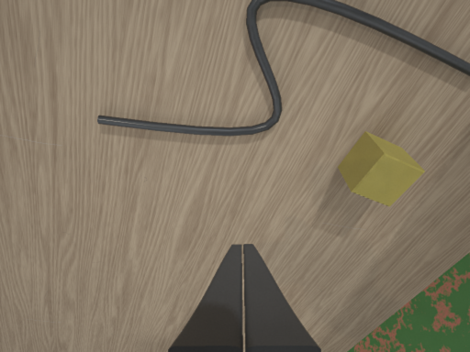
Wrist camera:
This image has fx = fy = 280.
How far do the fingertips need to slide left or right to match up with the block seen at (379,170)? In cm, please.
From here, 10.1 centimeters right.
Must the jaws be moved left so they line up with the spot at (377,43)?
Nope
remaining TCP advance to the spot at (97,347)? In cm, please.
The spot at (97,347) is 12.4 centimeters ahead.
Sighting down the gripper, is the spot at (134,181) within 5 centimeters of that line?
Nope
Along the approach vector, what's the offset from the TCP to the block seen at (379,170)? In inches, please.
3.2 inches from the fingertips.
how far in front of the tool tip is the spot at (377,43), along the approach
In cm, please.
Looks like 11.8 centimeters.
